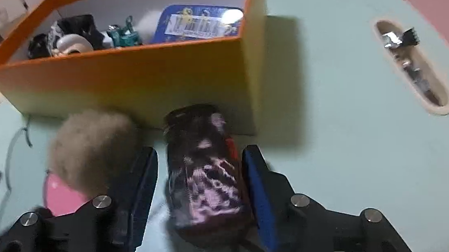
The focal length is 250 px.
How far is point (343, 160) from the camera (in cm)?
11.3
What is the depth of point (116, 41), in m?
0.21
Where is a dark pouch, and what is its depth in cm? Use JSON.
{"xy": [205, 179], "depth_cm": 9.0}
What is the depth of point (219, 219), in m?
0.08
